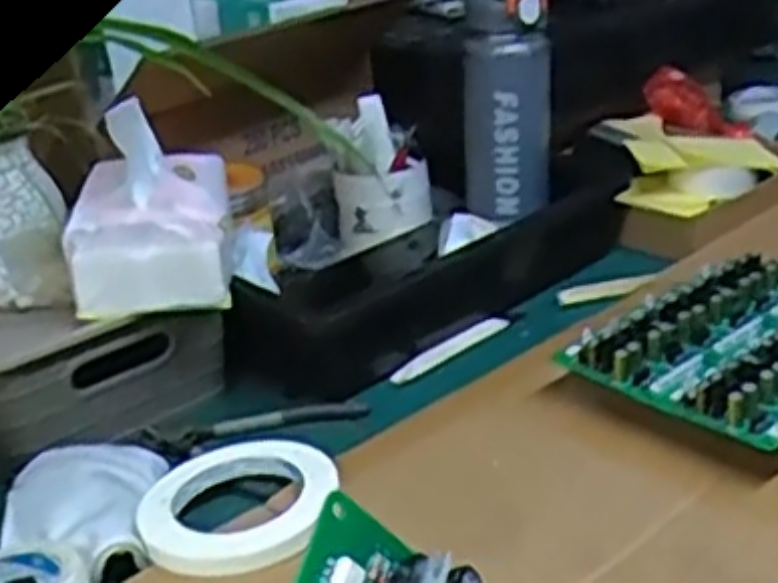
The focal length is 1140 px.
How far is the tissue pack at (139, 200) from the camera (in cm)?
77.4
